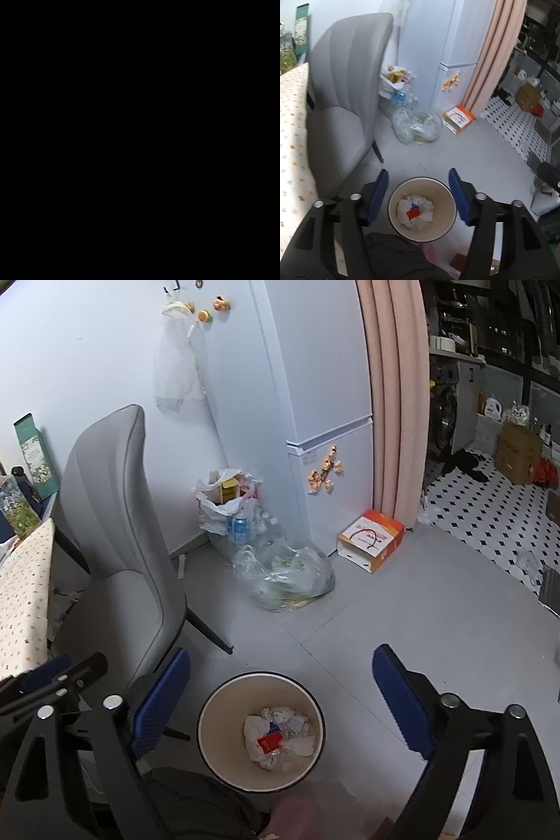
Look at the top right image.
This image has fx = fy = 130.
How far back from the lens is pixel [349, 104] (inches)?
Depth: 22.3 inches.

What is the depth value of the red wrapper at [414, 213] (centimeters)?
I'd estimate 57.3 centimeters.

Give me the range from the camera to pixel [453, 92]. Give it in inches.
It's about 39.6 inches away.

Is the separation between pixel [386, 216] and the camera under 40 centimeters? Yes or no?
No

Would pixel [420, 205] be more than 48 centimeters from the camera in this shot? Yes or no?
Yes

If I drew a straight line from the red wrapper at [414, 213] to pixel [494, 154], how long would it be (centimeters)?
Straight line: 93.4 centimeters.

